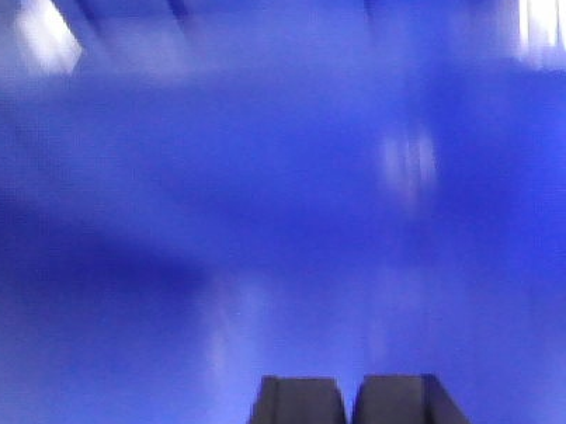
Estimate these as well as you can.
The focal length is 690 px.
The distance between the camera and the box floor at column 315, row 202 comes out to 0.383 meters.
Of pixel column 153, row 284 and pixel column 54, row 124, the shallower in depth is pixel column 54, row 124.
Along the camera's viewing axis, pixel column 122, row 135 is 0.355 meters out.
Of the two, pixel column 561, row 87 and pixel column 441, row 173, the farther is pixel column 441, row 173.
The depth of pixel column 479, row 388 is 0.374 meters.
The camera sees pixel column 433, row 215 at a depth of 0.378 meters.
